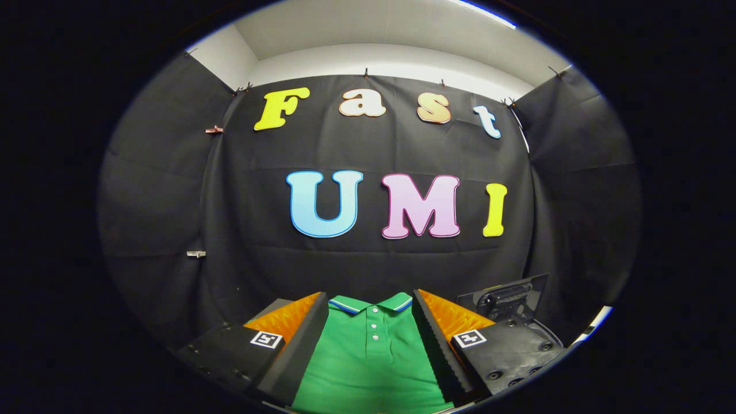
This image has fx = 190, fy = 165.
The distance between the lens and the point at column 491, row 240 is 849 mm.
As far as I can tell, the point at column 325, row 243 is 773 mm from the camera.
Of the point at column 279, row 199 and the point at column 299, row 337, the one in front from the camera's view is the point at column 299, row 337.
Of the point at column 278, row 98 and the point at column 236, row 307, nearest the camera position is the point at column 236, row 307.
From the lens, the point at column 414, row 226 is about 812 mm away.
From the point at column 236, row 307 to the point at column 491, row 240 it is 1426 mm.
